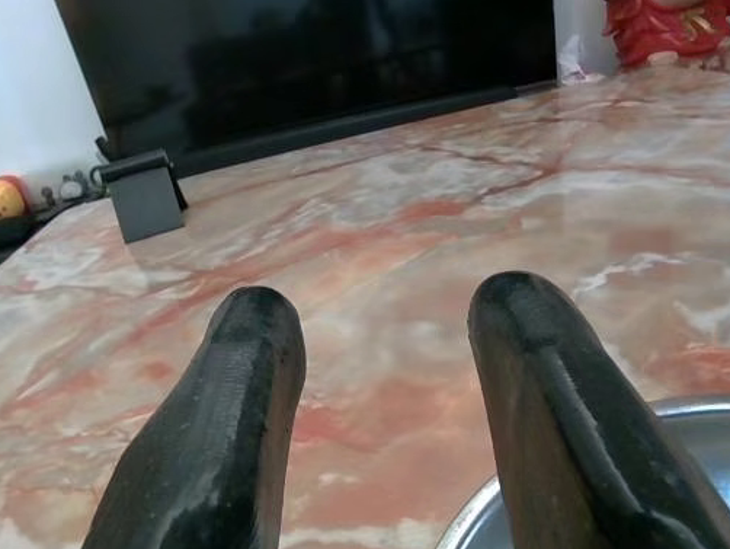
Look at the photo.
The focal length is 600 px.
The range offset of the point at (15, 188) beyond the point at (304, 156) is 71.0 centimeters.
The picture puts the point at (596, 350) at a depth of 7.9 centimeters.
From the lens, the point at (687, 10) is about 127.8 centimeters away.
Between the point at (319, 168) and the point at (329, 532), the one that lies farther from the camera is the point at (319, 168).
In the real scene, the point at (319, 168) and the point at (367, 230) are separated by 24.5 centimeters, point to point.
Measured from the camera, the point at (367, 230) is 49.1 centimeters away.
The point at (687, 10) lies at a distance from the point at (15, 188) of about 163.1 centimeters.
